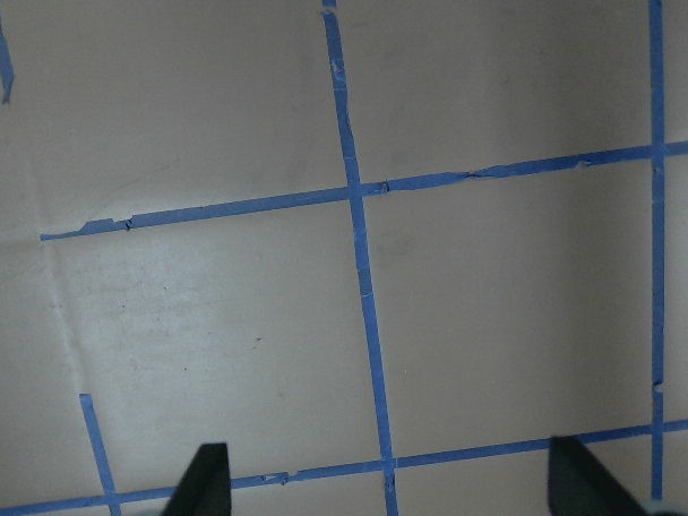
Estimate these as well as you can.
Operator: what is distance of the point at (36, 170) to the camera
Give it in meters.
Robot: 0.408
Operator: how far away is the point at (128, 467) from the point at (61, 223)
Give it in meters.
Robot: 0.220
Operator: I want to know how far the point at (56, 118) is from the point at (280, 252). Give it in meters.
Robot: 0.197
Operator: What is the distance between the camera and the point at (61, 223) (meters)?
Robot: 0.417
